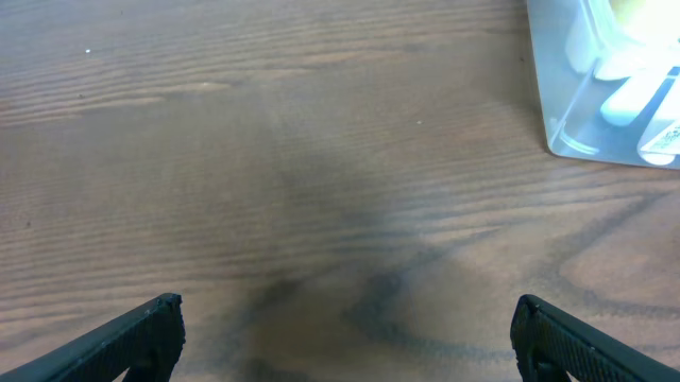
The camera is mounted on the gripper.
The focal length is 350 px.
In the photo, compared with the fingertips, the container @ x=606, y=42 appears higher.
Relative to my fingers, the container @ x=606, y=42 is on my right.
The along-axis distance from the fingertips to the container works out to 11.1 centimetres.
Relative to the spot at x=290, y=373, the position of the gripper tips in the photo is higher.
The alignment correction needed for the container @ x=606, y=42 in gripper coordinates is 13.0 centimetres right and 6.4 centimetres up.
